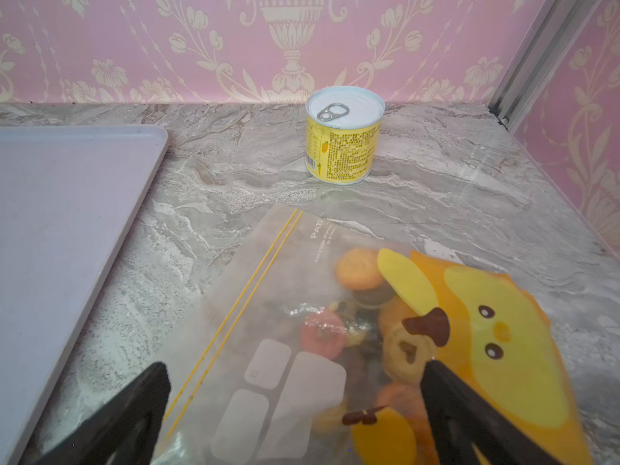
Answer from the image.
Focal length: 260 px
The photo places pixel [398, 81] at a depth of 40.1 centimeters.
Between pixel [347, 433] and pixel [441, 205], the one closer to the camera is pixel [347, 433].
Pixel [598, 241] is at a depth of 24.4 centimeters.
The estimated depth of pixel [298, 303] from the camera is 19.4 centimeters.
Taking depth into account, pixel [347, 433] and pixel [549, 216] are 26.4 centimeters apart.
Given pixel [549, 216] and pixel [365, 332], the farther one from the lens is pixel [549, 216].
